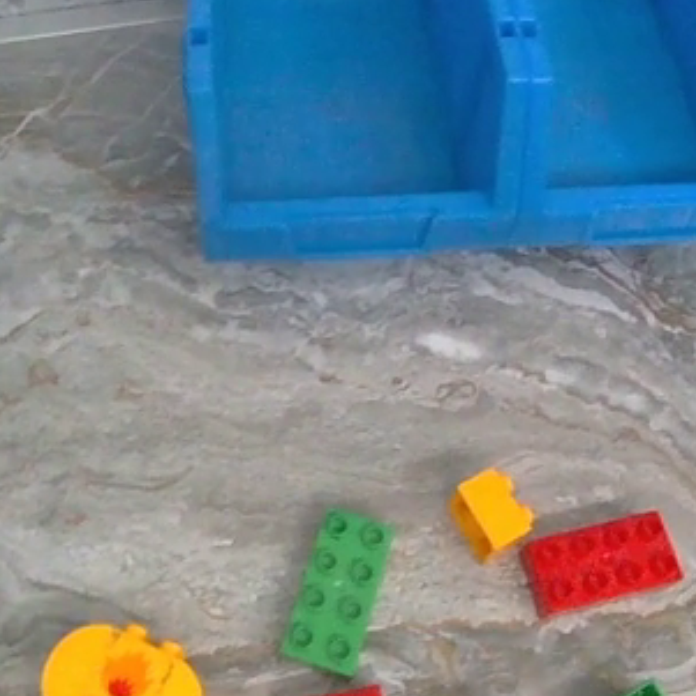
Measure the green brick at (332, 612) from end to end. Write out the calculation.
True span ~ 6.3 cm
Opposite edges: (317, 666), (359, 517)
Span in the image = sqrt((359 - 317)**2 + (666 - 517)**2) = 155 px
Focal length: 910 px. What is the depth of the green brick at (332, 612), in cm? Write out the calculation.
Distance = focal length * true span / span in the image = 910 * 6.3 / 155 = 37.0 cm
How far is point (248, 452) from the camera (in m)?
0.428
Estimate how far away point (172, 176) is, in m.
0.504
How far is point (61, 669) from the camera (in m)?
0.346
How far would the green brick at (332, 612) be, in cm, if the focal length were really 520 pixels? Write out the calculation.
Distance = focal length * true span / span in the image = 520 * 6.3 / 155 = 21.1 cm
